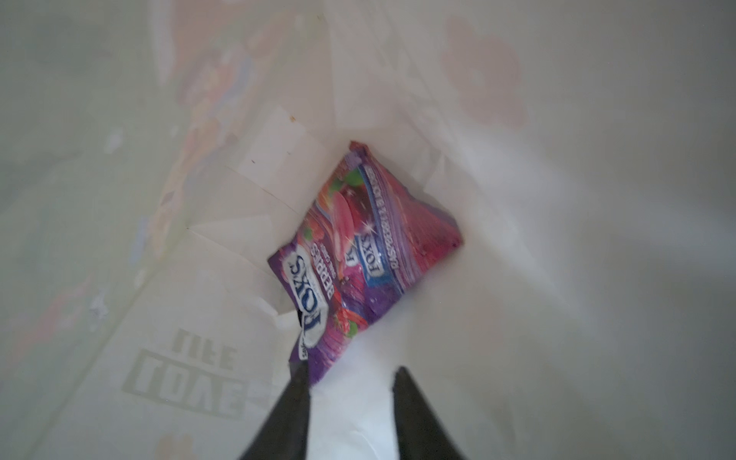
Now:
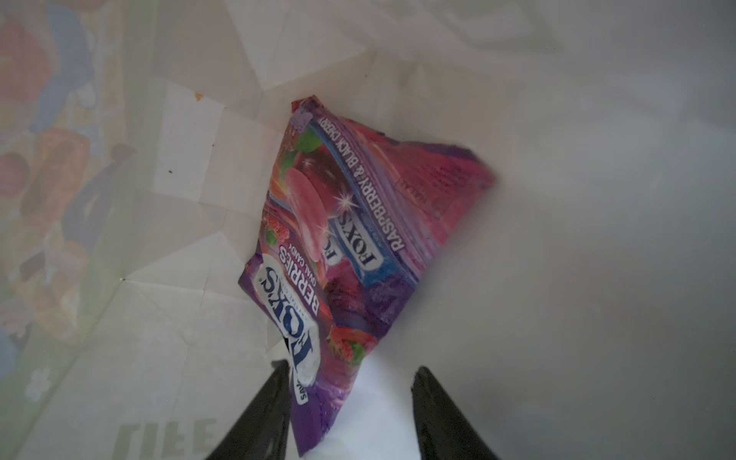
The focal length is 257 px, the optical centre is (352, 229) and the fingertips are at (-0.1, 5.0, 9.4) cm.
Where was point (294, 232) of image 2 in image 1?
[328, 236]
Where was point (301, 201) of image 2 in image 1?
[339, 216]
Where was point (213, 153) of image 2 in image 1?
[287, 159]
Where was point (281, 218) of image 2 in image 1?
[321, 223]
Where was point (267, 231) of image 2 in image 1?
[306, 229]
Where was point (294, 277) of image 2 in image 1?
[319, 268]
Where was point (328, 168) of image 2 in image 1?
[362, 201]
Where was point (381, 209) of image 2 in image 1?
[390, 239]
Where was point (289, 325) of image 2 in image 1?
[306, 302]
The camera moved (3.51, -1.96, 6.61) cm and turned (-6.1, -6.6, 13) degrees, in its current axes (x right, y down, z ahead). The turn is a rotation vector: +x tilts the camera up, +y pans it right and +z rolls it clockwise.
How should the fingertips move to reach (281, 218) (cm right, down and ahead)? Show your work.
In image 1: (321, 223)
Lens distortion: small
Without the rotation = (321, 223) rotated by (6.1, 6.6, -13) degrees = (347, 200)
Shift in x = 347 − 281 = 66 px
Pixels from centre = 347 − 352 = -5 px
Depth = (focal length × move right − pixels from centre × move ahead) / shift = (257 × 3.51 − (-5) × 6.61) / 66 = (902.07 − (-33.05)) / 66 = 935.12 / 66 = 14.2 cm
Right of the camera = (x − centre x) × depth / focal length = (281 − 352) × 14.2 / 257 = -3.9 cm
Down from the camera = (y − centre y) × depth / focal length = (218 − 229) × 14.2 / 257 = -0.6 cm
Offset = (right, down, depth) − fingertips = (-3.9, -0.6, 14.2) − (-0.1, 5.0, 9.4) = (-3.8, -5.6, 4.8) cm
Between the fingers? no
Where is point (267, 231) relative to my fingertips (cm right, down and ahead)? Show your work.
In image 1: (306, 229)
Lens distortion: small
Without the rotation = (306, 229) rotated by (6.1, 6.6, -13) degrees = (334, 209)
Shift in x = 334 − 267 = 67 px
Pixels from centre = 334 − 352 = -18 px
Depth = (focal length × move right − pixels from centre × move ahead) / shift = (257 × 3.51 − (-18) × 6.61) / 67 = (902.07 − (-118.98)) / 67 = 1021.05 / 67 = 15.2 cm
Right of the camera = (x − centre x) × depth / focal length = (267 − 352) × 15.2 / 257 = -5.0 cm
Down from the camera = (y − centre y) × depth / focal length = (231 − 229) × 15.2 / 257 = 0.1 cm
Offset = (right, down, depth) − fingertips = (-5.0, 0.1, 15.2) − (-0.1, 5.0, 9.4) = (-4.9, -4.9, 5.8) cm
Between the fingers? no
